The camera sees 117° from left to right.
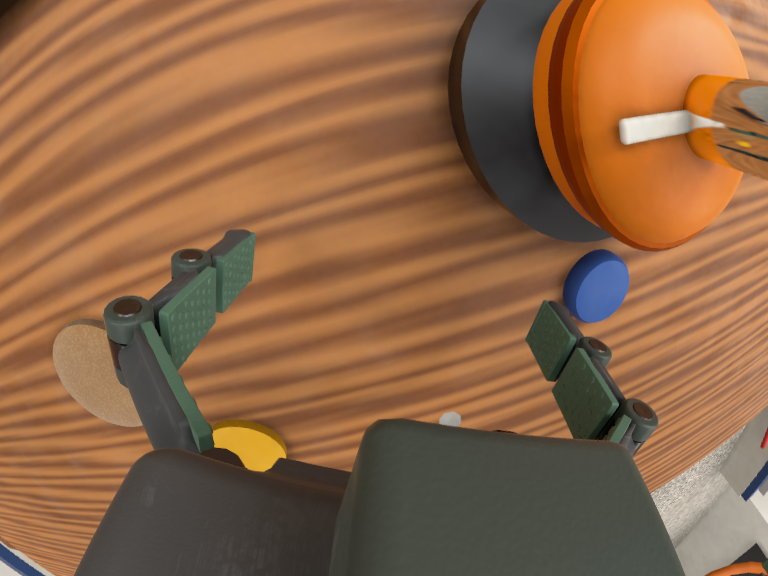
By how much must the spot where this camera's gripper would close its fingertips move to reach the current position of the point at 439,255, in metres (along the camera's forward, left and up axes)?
(0.051, -0.026, 0.020)

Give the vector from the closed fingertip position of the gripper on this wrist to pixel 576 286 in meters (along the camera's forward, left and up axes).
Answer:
(0.061, -0.124, 0.002)

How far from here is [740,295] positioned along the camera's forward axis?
29.4 cm

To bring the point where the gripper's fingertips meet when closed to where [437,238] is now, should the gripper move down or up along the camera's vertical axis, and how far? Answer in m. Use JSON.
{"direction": "up", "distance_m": 0.030}

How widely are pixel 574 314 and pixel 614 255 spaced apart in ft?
0.169

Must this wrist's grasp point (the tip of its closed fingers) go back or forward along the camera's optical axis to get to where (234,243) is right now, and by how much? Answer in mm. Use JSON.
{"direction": "back", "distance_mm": 27}

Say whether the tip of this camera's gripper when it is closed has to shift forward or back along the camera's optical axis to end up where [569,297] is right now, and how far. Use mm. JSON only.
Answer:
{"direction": "forward", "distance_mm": 68}

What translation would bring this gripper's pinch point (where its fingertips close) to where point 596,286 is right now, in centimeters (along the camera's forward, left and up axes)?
(5.9, -13.9, 0.2)

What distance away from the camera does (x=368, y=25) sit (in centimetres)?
15.9

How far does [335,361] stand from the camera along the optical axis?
0.814 ft

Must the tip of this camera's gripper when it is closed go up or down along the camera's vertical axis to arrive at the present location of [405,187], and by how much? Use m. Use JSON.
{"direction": "up", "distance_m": 0.056}

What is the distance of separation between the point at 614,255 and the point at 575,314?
5.1 cm

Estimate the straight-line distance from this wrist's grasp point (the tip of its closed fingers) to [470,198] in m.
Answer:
0.077

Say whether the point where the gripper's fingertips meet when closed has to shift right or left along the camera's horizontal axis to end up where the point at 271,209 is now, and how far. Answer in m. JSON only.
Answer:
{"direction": "left", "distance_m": 0.069}

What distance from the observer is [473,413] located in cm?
29.1

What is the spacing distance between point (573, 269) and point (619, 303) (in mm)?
52

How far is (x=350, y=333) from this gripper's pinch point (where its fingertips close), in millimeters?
79

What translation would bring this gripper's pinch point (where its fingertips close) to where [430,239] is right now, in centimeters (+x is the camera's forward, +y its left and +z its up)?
(4.5, -2.0, 2.9)

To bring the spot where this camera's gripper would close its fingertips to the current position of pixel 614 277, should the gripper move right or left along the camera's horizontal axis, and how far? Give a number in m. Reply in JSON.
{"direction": "right", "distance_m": 0.155}

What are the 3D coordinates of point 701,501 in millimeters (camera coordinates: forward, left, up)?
(3531, -4749, -3194)
